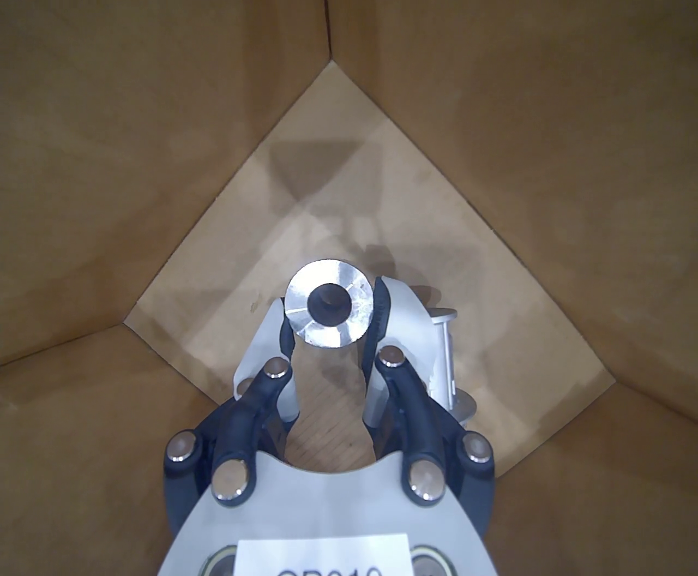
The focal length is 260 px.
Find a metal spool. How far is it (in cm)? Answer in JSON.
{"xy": [350, 289], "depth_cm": 11.3}
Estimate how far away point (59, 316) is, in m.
0.119
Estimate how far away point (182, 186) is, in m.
0.124
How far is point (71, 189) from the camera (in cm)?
7.9
